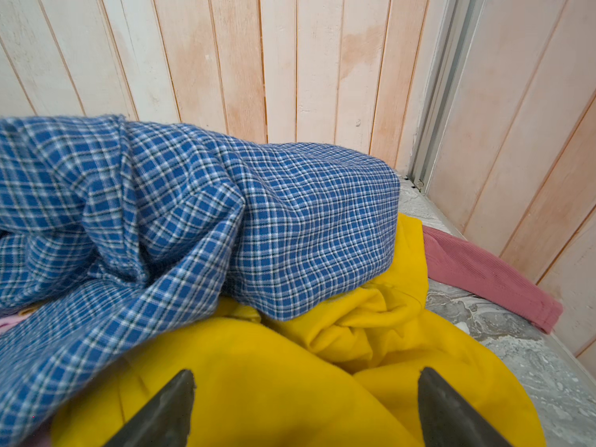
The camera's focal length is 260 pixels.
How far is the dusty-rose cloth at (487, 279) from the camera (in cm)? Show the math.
Actual size ≈ 4.3 cm
Edges: (479, 296), (498, 257)
Size in pixels = √((498 − 479)² + (296 − 257)²) = 43 px
Distance from the camera = focal length × actual size / size in pixels = 260 × 4.3 / 43 = 26.0 cm
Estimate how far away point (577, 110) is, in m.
0.257
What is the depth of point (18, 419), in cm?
8.6
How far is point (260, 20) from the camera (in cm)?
37.0
